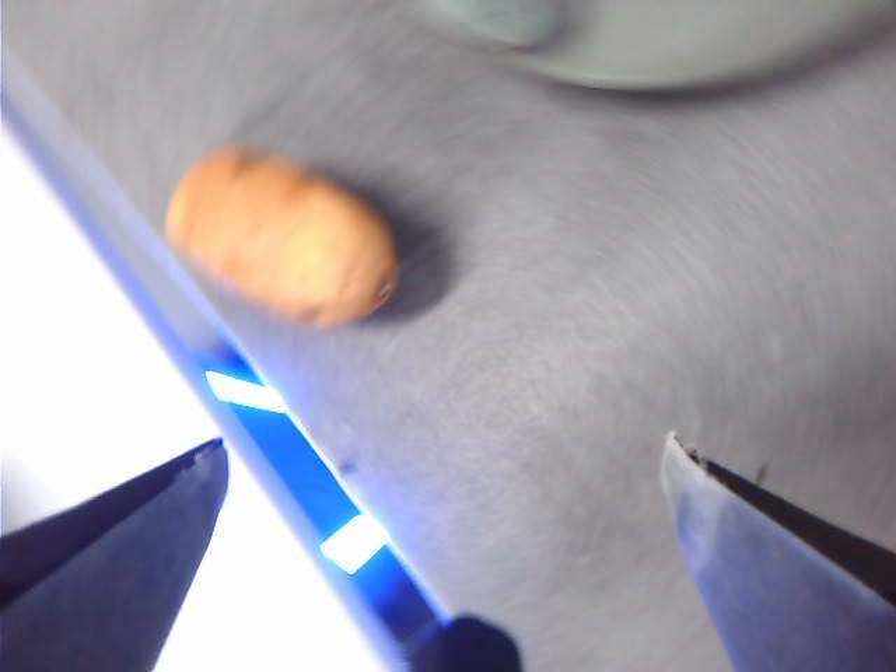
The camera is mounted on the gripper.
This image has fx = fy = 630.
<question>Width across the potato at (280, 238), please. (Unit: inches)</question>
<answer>Probably around 2.1 inches.</answer>
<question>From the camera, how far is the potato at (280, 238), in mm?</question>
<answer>The camera is 227 millimeters from the potato at (280, 238).</answer>
